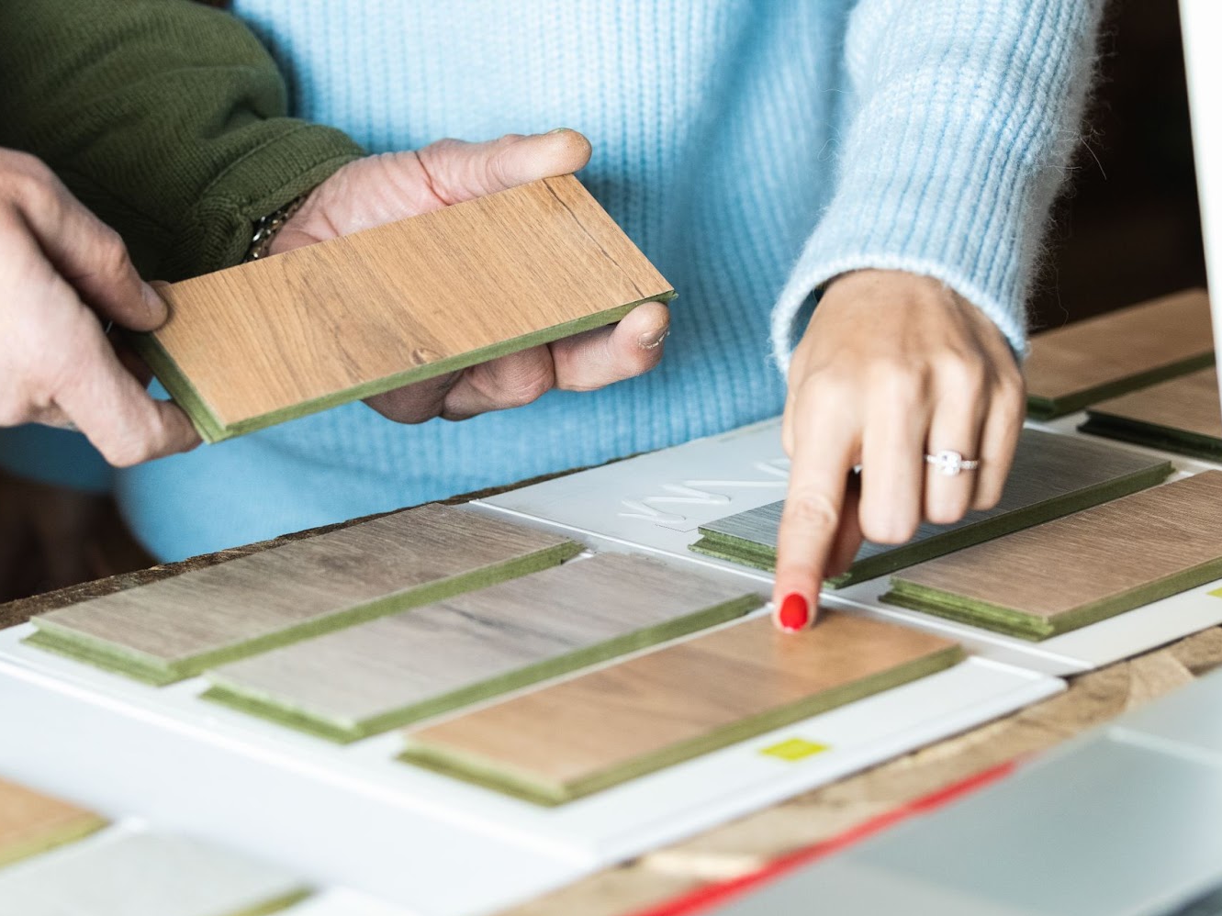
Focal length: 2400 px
A ruler laid along the light beige flooring sample located at [672, 702] would read about 17.4 centimeters.
The longest measurement of the grey wood flooring sample located at [296, 592] is around 19.7 centimeters.
From the light beige flooring sample located at [672, 702] to the grey wood flooring sample located at [296, 592] it is 16.3 centimeters.
Judging by eye, the grey wood flooring sample located at [296, 592] is 84.6 centimeters from the camera.
